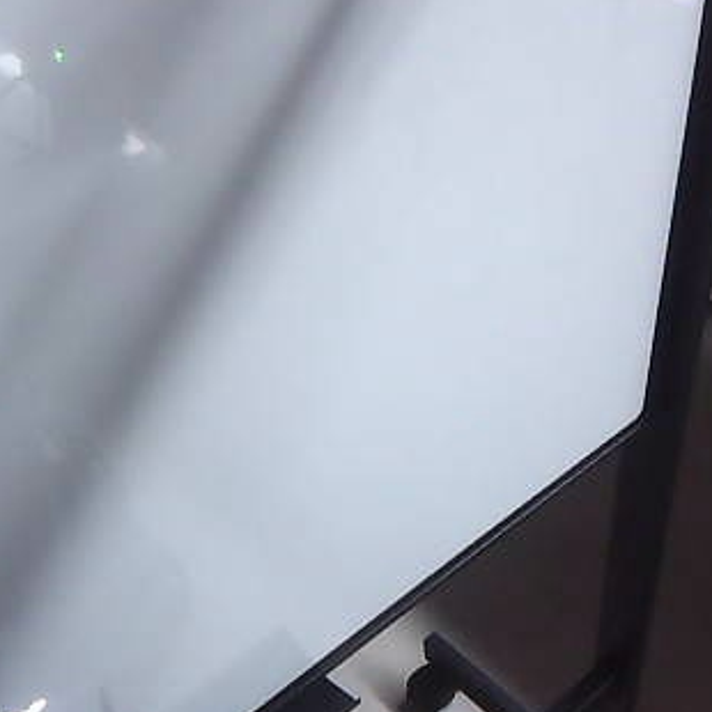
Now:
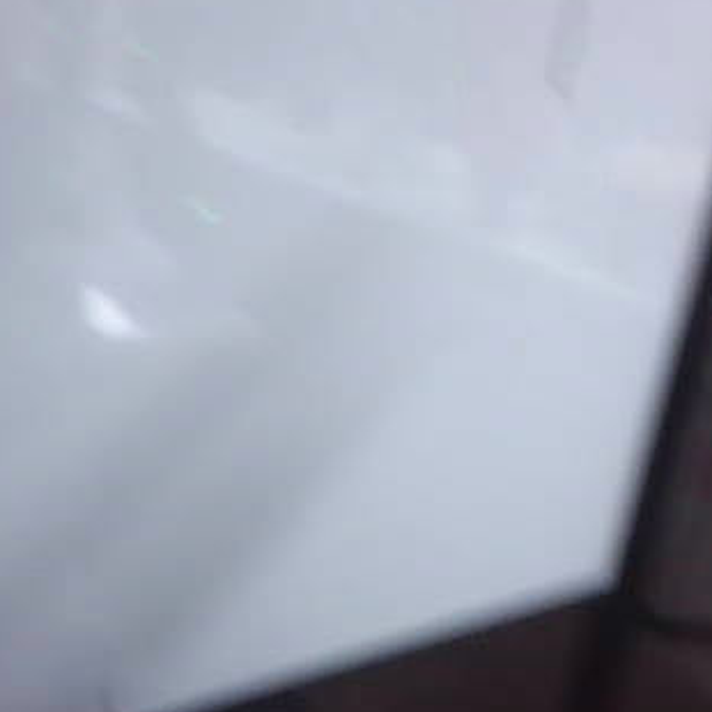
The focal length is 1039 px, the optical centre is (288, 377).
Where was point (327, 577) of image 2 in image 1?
[335, 565]
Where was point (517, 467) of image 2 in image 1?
[534, 359]
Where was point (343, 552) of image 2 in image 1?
[347, 534]
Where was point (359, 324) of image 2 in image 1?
[301, 301]
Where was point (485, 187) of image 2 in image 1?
[432, 61]
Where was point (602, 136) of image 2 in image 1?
out of view
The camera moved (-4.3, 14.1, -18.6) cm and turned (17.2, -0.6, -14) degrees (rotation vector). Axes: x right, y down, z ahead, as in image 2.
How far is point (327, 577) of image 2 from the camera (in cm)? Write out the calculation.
In image 1: (335, 565)
Lens distortion: small
With the camera's turn undone = (335, 565) rotated by (-17.2, 0.6, 14) degrees = (259, 922)
Parallax in y = 922 - 577 = 345 px
Pixels from centre = 922 - 377 = 545 px
Depth = (focal length * move down - pixels from centre * move ahead) / parallax = (1039 * 14.1 - 545 * (-18.6)) / 345 = (14649.9 - (-10137)) / 345 = 24786.9 / 345 = 71.8 cm
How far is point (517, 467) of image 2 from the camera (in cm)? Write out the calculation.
In image 1: (534, 359)
Lens distortion: small
With the camera's turn undone = (534, 359) rotated by (-17.2, 0.6, 14) degrees = (516, 743)
Parallax in y = 743 - 467 = 276 px
Pixels from centre = 743 - 377 = 366 px
Depth = (focal length * move down - pixels from centre * move ahead) / parallax = (1039 * 14.1 - 366 * (-18.6)) / 276 = (14649.9 - (-6807.6)) / 276 = 21457.5 / 276 = 77.7 cm
